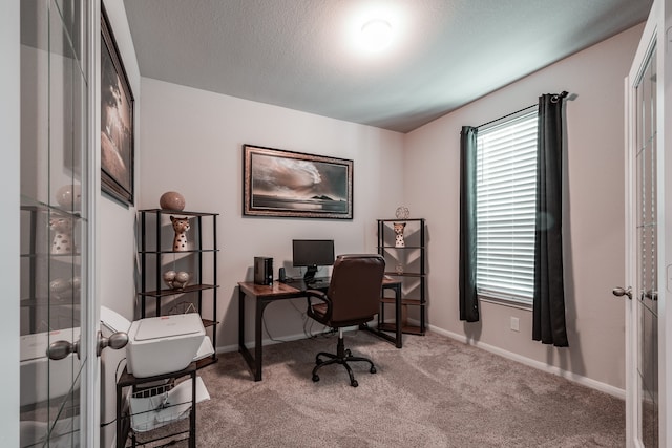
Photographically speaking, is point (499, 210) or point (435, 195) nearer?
point (499, 210)

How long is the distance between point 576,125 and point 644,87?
1.12 meters

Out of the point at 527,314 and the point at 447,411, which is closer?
the point at 447,411

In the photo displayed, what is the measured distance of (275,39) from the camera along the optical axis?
228cm

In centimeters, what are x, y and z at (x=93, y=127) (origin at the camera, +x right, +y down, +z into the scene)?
(-66, -26, 85)

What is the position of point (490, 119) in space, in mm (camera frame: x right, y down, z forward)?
(1553, -1053, 3143)

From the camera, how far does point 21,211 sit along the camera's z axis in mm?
450

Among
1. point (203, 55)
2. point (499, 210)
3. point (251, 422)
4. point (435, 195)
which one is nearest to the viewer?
point (251, 422)

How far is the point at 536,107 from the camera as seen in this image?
2.71m

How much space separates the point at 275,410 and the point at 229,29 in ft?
8.58

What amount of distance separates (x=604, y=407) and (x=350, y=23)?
3.08 m

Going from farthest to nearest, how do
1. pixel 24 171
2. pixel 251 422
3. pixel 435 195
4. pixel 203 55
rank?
1. pixel 435 195
2. pixel 203 55
3. pixel 251 422
4. pixel 24 171

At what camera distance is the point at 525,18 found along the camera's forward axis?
2.02 meters

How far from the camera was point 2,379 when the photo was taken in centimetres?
37

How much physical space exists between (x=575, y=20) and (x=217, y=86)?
2.86 m

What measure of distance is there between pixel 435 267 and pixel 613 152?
6.48ft

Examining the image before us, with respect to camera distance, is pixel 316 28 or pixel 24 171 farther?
pixel 316 28

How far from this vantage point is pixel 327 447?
5.68 ft

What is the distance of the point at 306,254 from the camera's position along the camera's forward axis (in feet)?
11.1

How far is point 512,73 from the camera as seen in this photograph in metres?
2.74

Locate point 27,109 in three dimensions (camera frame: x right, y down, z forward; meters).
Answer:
(-0.48, -0.18, 0.49)

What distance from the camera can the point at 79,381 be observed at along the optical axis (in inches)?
30.5

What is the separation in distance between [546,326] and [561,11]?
222 cm
